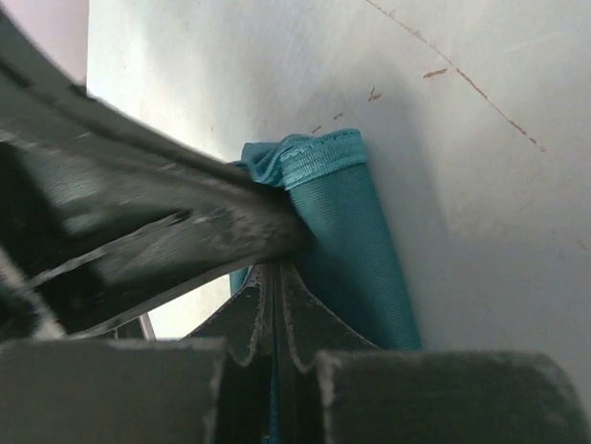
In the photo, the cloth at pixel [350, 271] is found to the right of the gripper.
